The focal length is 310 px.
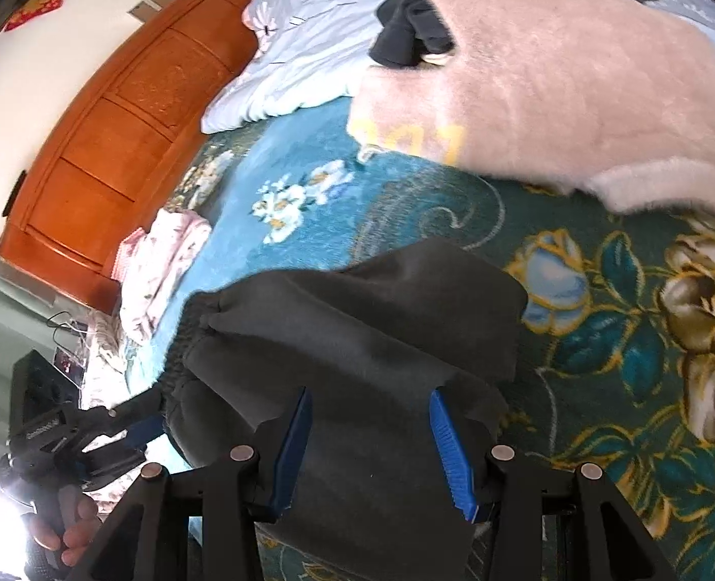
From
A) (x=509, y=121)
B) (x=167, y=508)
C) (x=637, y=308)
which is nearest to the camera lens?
(x=167, y=508)

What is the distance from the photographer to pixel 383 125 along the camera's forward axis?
1.089ft

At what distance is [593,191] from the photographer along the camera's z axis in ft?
0.588

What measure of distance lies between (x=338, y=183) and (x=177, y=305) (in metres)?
0.404

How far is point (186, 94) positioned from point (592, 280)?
135.7cm

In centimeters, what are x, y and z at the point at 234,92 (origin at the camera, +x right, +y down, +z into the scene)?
(-38.2, -62.0, 76.9)

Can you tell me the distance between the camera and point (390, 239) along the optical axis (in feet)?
0.997

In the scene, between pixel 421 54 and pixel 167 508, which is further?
pixel 421 54

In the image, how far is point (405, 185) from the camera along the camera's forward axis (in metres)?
0.323

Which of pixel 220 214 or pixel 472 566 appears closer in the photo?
pixel 472 566

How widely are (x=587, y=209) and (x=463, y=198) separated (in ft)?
0.384

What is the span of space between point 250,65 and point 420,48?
2.721 feet

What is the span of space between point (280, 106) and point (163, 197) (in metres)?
0.682

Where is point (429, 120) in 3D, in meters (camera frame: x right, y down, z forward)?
(0.072, -0.178, 0.284)

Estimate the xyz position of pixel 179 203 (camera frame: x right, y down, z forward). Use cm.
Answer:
(-56.9, -28.7, 85.9)

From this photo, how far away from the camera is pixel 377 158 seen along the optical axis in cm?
37.1

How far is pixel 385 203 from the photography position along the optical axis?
330 mm

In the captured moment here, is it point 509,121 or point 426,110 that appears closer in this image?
point 509,121

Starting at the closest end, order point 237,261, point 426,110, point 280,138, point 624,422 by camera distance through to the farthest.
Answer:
point 624,422 < point 426,110 < point 237,261 < point 280,138

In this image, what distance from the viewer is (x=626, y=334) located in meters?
0.150

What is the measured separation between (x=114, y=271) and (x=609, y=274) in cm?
132.1

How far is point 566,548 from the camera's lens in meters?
0.043

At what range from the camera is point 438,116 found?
0.274 m
